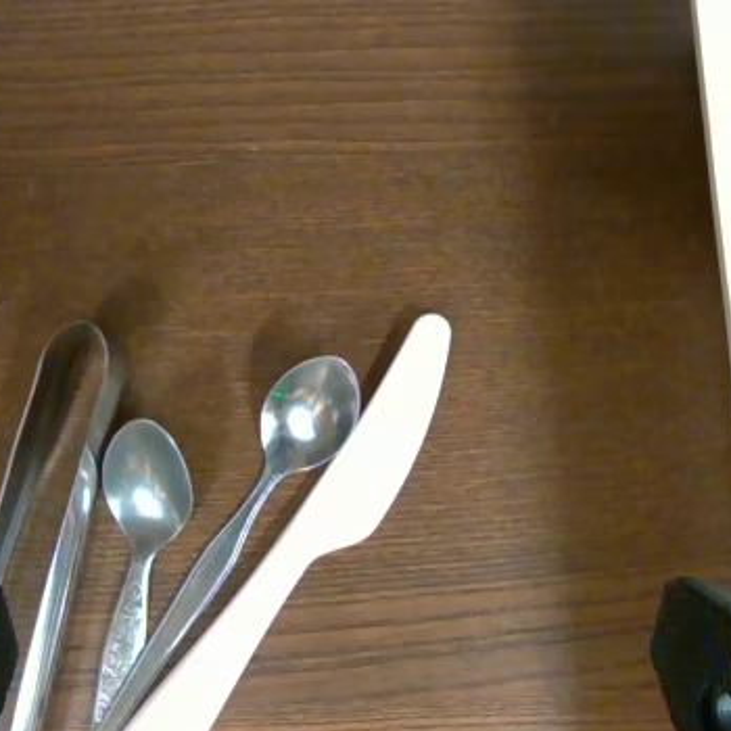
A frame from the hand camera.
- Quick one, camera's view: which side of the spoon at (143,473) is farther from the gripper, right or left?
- left
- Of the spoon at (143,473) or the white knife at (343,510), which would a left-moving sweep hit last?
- the spoon
